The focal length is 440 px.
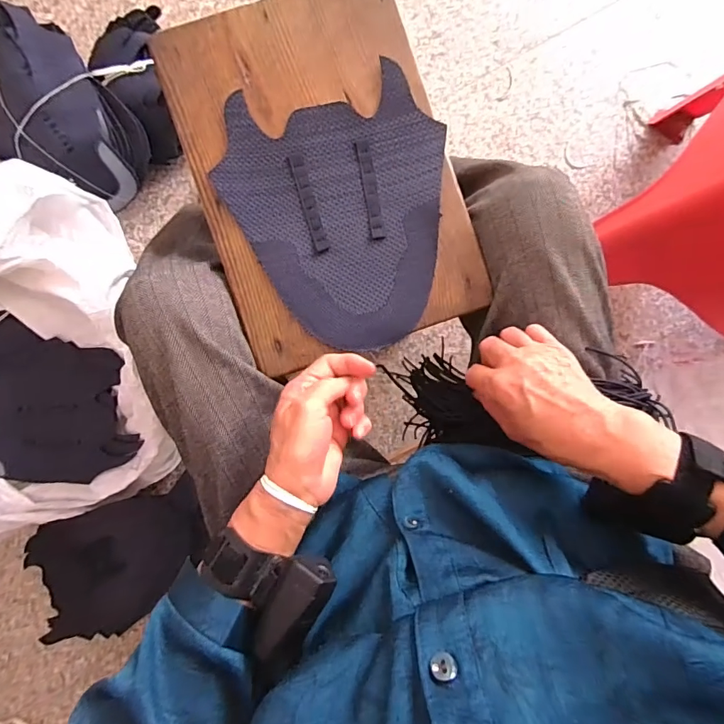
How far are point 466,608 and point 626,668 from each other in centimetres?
7.0

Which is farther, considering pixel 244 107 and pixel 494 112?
pixel 494 112

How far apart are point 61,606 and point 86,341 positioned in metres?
0.479

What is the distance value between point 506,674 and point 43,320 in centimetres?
69.4

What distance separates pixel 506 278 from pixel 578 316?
69mm

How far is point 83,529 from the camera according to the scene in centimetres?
74.9

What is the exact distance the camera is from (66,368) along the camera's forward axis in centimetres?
63.7

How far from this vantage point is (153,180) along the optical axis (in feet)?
2.629

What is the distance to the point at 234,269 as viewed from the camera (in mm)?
403

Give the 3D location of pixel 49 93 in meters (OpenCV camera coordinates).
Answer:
(-0.451, -0.386, 0.627)

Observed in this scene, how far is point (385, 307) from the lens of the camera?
404mm

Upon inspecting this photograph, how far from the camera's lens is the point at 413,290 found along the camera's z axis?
406mm

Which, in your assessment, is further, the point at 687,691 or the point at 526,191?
the point at 526,191

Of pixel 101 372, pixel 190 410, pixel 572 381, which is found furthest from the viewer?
pixel 101 372

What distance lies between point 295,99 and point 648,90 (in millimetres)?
792

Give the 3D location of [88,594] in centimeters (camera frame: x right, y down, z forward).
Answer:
(-44.5, 37.9, 70.8)

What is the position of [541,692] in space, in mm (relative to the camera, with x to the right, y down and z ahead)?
(80, 146, 193)

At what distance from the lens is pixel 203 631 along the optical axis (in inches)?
11.46

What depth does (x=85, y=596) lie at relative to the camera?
2.332 feet

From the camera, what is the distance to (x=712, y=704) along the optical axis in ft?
0.557

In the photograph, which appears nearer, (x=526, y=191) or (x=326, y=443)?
(x=326, y=443)

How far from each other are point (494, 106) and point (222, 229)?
67.2cm

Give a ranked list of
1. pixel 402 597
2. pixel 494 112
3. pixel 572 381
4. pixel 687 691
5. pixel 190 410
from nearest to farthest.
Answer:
1. pixel 687 691
2. pixel 402 597
3. pixel 572 381
4. pixel 190 410
5. pixel 494 112
